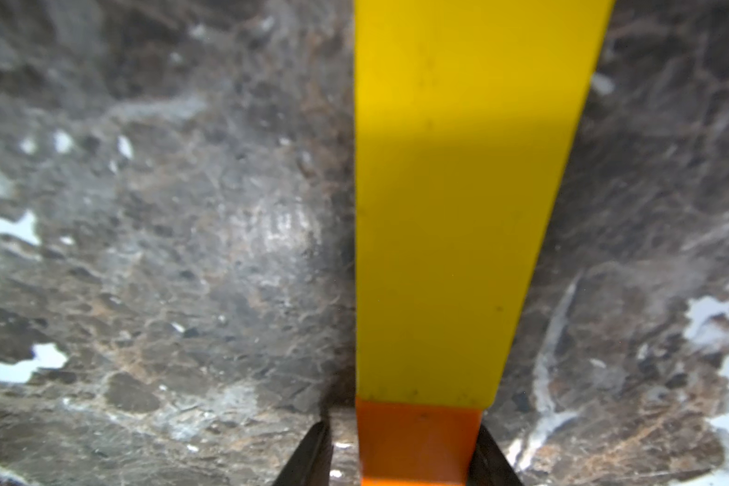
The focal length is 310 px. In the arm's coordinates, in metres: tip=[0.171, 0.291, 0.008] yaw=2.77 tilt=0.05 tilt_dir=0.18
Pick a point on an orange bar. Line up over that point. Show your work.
Orange bar: at (416, 440)
Going straight down, the gripper lands at: (397, 431)
Gap right in the picture ≈ 0.005 m
Gap up in the picture ≈ 0.017 m, ignoring height (the point only appears below the landing spot because of the viewpoint)
Picture right, in the arm's axes = (cos(yaw), sin(yaw)) = (cos(2.77), sin(2.77)) = (-0.932, 0.363)
Picture up, in the arm's axes = (-sin(yaw), cos(yaw)) = (-0.363, -0.932)
Move = gap right × picture right + gap up × picture up = 0.005 × (-0.932, 0.363) + 0.017 × (-0.363, -0.932) = (-0.011, -0.014) m
New position = tip + move = (0.171, 0.291) + (-0.011, -0.014) = (0.160, 0.277) m
Distance to move = √((-0.011)² + (-0.014)²) = 0.018 m
Lined up to begin with (within 0.02 m)? 0.018 < 0.02, so yes
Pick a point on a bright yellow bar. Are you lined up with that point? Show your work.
Bright yellow bar: at (434, 345)
Going straight down, the gripper lands at: (397, 431)
Gap right in the picture ≈ 0.008 m
Gap up in the picture ≈ 0.046 m
Picture right, in the arm's axes = (cos(yaw), sin(yaw)) = (cos(2.77), sin(2.77)) = (-0.932, 0.363)
Picture up, in the arm's axes = (-sin(yaw), cos(yaw)) = (-0.363, -0.932)
Move = gap right × picture right + gap up × picture up = 0.008 × (-0.932, 0.363) + 0.046 × (-0.363, -0.932) = (-0.024, -0.040) m
New position = tip + move = (0.171, 0.291) + (-0.024, -0.040) = (0.147, 0.251) m
Distance to move = √((-0.024)² + (-0.040)²) = 0.047 m
Lined up (within 0.02 m)? 0.047 ≥ 0.02, so no
